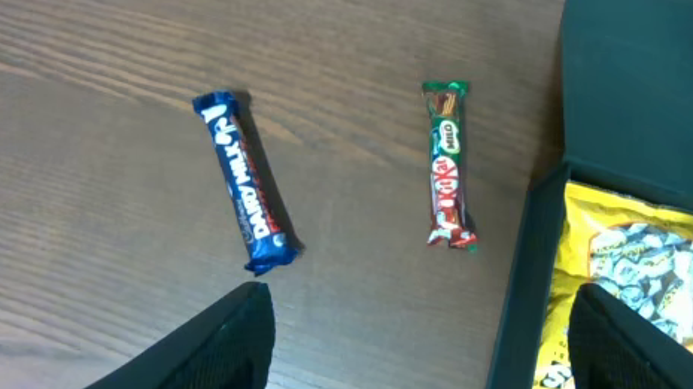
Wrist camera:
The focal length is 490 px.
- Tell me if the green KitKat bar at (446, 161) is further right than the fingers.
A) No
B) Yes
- B
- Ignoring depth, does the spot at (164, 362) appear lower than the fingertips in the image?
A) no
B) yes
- B
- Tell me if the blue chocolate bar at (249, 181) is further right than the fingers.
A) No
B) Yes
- A
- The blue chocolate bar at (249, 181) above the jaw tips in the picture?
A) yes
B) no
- A
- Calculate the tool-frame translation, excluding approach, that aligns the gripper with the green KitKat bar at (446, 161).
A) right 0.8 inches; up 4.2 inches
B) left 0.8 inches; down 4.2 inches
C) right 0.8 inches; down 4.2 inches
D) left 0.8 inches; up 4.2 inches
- C
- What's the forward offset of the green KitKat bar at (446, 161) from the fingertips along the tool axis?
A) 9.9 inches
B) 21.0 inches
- A
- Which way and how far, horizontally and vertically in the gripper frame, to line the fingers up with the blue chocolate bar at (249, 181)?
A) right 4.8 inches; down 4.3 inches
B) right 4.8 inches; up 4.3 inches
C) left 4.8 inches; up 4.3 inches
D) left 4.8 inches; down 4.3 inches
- D
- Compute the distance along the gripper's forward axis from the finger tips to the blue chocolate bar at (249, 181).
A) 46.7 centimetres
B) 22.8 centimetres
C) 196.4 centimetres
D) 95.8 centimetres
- B
